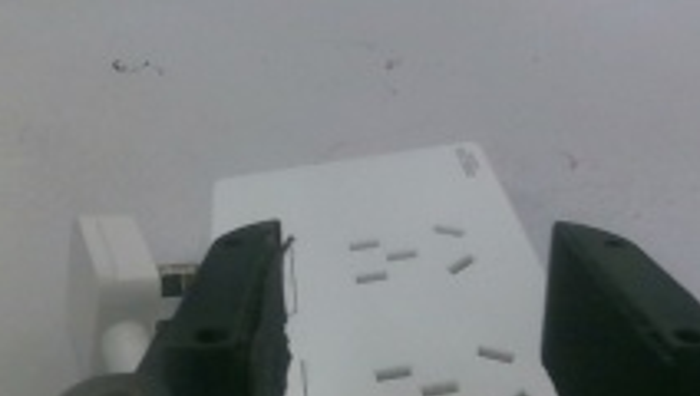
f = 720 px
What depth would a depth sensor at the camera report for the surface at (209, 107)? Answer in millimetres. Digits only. 306
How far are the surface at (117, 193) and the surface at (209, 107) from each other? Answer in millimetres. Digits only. 62
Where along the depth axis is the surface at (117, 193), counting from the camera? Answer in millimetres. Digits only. 263
